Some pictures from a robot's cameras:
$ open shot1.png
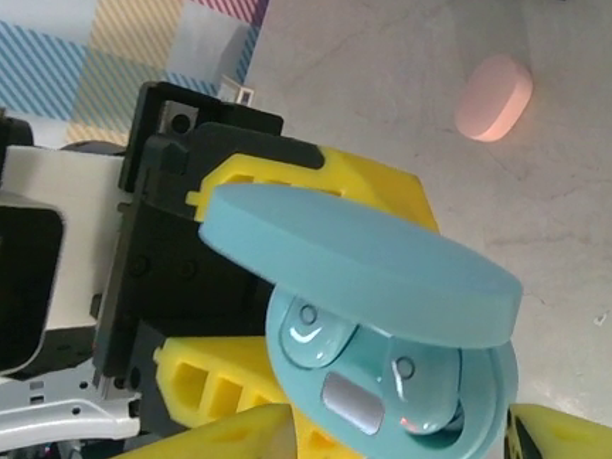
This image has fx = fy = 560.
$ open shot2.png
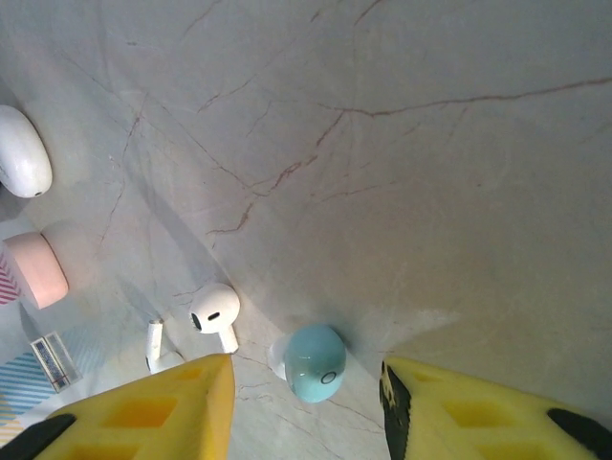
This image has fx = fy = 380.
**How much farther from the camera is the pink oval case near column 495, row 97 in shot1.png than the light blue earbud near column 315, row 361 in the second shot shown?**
11.1 inches

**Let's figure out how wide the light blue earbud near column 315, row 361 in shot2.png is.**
0.7 inches

